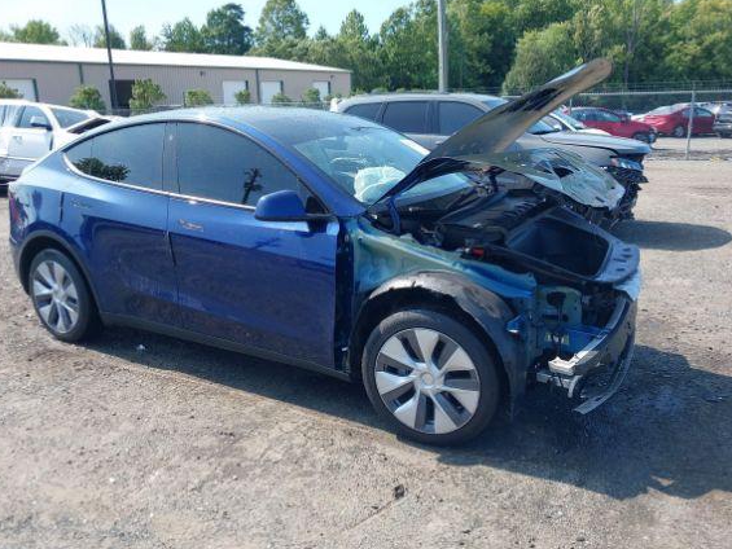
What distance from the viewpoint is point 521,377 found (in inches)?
134

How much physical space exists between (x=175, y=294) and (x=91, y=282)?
818 mm

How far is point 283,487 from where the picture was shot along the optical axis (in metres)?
3.34

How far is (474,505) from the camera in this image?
316 cm

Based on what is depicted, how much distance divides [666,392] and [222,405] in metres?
2.71

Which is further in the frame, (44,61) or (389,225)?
(44,61)

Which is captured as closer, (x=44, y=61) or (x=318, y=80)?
(x=44, y=61)

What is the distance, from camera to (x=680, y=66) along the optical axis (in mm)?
60017

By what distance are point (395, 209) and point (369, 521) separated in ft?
5.49

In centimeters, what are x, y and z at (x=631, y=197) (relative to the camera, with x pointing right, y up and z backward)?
(316, 92, -820)

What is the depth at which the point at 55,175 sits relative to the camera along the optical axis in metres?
4.99

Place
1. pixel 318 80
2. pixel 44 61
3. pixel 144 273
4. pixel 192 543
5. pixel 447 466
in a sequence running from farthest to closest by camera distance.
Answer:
pixel 318 80, pixel 44 61, pixel 144 273, pixel 447 466, pixel 192 543

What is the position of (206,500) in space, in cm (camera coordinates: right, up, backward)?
(-75, -106, -325)

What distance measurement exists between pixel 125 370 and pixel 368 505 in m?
2.29

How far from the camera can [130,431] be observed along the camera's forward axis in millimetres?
3887

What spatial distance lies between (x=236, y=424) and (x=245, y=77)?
43.0 metres

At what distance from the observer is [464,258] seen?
358cm

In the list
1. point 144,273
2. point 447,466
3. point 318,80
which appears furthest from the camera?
point 318,80

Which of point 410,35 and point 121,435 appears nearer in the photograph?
point 121,435

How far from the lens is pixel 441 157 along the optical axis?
379 cm

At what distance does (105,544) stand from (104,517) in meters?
0.21

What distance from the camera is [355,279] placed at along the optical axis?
3.72 metres

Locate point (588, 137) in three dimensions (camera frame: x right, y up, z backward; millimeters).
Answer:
(2999, 1841, -9261)
